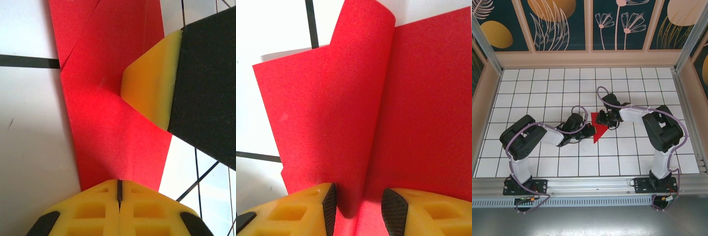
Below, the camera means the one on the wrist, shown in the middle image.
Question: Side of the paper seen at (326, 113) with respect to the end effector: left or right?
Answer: Left, judging by the image.

